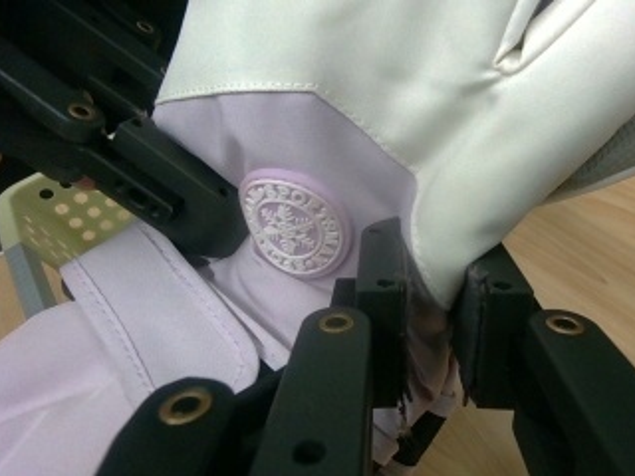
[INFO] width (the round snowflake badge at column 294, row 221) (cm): 2.8
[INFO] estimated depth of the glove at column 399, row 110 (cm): 8.7
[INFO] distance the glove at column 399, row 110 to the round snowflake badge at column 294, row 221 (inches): 1.3
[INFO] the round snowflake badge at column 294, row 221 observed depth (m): 0.094
